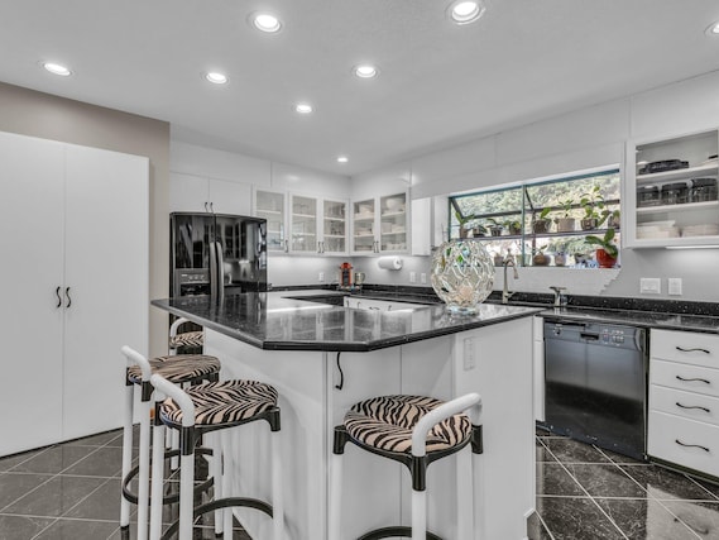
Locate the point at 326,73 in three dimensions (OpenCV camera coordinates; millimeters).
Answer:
(-220, -1316, 2591)

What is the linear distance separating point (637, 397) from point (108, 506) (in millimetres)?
3232

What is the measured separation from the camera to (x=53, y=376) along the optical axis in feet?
9.11

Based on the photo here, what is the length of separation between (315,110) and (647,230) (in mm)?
2708

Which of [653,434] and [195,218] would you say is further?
[195,218]

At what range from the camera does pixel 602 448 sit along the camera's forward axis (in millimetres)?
2708

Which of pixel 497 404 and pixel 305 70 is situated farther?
pixel 305 70

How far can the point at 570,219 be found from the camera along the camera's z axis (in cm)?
352

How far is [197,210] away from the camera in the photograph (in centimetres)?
403

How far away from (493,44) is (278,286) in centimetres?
361

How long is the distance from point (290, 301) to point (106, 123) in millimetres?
2246

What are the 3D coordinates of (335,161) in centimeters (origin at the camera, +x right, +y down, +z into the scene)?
(-29, -133, 471)

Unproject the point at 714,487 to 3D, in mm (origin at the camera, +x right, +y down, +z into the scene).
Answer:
(2080, 1272, 2248)

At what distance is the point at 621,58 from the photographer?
2390 mm

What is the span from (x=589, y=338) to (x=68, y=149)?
13.2 ft

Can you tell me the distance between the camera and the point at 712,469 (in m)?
2.26

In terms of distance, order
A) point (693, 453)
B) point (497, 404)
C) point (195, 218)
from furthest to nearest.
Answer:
point (195, 218), point (693, 453), point (497, 404)

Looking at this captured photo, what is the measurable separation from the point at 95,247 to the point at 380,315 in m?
2.45

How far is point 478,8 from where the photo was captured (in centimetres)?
191

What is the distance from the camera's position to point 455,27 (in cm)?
208

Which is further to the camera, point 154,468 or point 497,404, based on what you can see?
point 497,404

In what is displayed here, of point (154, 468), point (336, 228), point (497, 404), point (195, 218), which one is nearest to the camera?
point (154, 468)

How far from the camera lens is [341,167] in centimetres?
502
